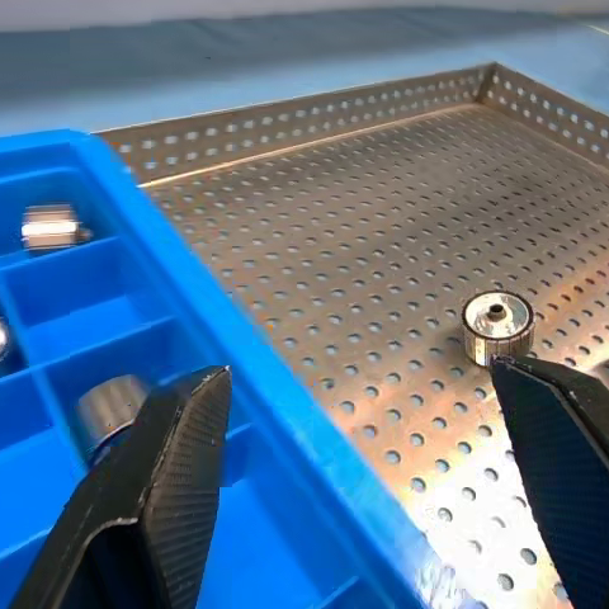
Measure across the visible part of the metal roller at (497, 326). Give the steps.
Actual span ≈ 3.6 cm
Edge pixels: (463, 330), (534, 323)
Apparent span = √((534 − 463)² + (330 − 323)²) = 71 px
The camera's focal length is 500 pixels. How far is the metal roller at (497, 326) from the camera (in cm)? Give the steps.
Depth = focal length × actual span ÷ apparent span = 500 × 3.6 ÷ 71 = 25.4 cm
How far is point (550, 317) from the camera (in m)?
0.289
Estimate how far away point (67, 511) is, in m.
0.063
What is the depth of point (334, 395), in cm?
23.0
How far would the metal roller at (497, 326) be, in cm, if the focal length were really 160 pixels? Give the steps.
Depth = focal length × actual span ÷ apparent span = 160 × 3.6 ÷ 71 = 8.1 cm
